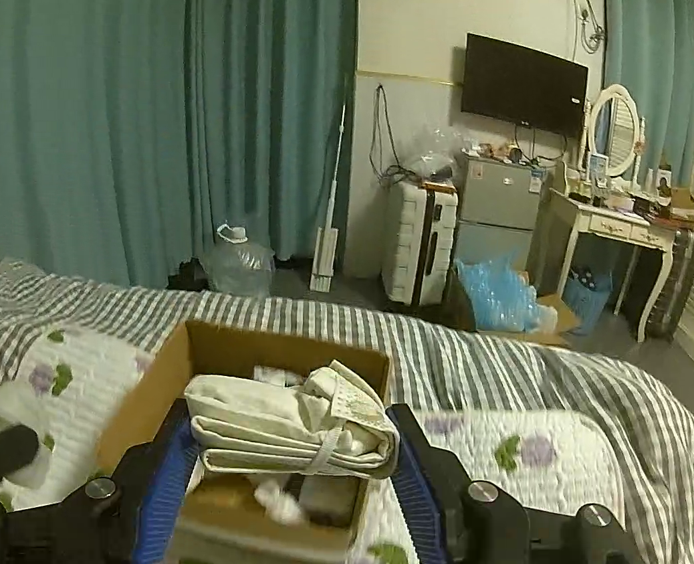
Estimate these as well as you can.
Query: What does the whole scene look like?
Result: A gripper holds a folded cream cloth item above an open cardboard box on a bed with checked and floral bedding. Behind the bed are teal curtains, a white suitcase, a small grey fridge and a wall-mounted TV. A white dressing table with an oval mirror stands on the right.
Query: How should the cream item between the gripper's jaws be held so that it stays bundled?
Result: Squeeze gently from both sides, keeping it level.
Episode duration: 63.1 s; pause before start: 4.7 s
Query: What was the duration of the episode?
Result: The episode lasted 63.1 s.
Query: Less than 0.75 m between the lens and the point near (158, 73)?
Result: nope
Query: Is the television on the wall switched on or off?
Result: The television looks switched off, with a dark screen.
